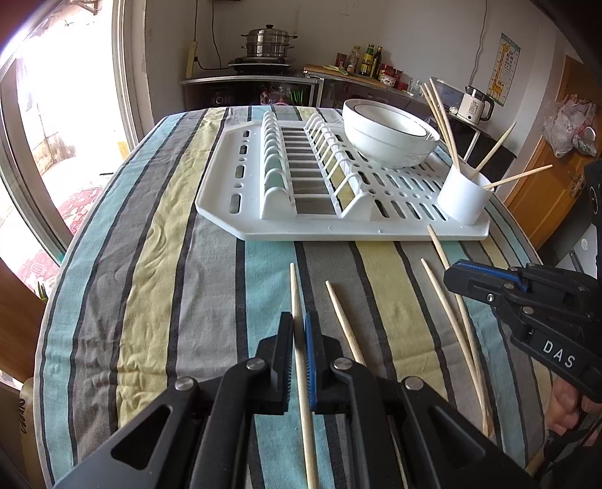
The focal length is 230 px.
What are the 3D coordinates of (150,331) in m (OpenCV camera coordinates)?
(-0.110, 0.054, 0.142)

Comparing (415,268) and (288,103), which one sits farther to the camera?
(288,103)

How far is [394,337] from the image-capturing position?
16.1 cm

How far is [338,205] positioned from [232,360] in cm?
17.5

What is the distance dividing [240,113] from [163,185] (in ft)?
0.90

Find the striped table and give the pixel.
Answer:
[151, 263]

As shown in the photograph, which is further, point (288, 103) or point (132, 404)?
point (288, 103)

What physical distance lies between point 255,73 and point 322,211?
111.2 centimetres

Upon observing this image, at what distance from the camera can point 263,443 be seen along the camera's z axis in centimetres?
10.8

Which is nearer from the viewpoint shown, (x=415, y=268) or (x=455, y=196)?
(x=415, y=268)

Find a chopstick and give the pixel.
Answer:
[295, 293]

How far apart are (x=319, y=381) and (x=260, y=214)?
161 mm

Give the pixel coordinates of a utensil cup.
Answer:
(465,198)

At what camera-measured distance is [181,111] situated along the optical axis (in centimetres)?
96.3

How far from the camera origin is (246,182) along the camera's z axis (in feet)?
0.80

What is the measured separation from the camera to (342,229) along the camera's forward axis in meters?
0.21

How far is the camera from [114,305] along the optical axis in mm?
147

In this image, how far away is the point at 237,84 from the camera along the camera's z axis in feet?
3.27

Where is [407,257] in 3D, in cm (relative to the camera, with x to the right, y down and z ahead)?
(10.9, -0.2, 21.2)

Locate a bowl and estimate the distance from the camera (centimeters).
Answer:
(388,135), 24.4 centimeters

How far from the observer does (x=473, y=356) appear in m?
0.15
